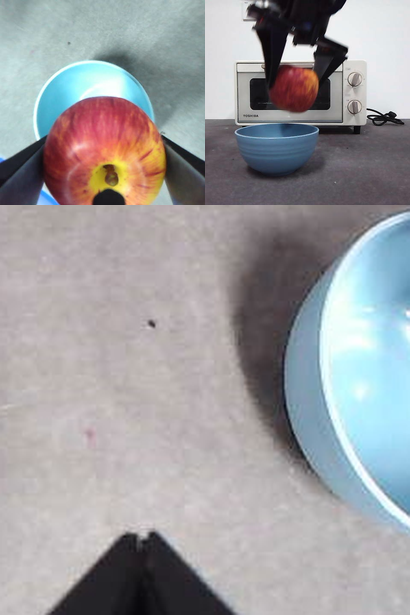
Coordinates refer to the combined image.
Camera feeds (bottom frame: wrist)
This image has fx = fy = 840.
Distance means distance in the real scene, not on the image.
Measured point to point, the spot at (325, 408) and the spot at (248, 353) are 6.7cm apart.
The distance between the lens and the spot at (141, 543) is 12.5cm.
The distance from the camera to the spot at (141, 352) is 30.7cm.
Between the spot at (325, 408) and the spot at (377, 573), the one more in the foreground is the spot at (325, 408).
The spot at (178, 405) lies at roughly 31.0cm from the camera.
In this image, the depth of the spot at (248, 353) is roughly 32.9cm.
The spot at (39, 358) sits 28.8cm from the camera.
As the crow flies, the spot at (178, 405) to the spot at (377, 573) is 10.6cm.
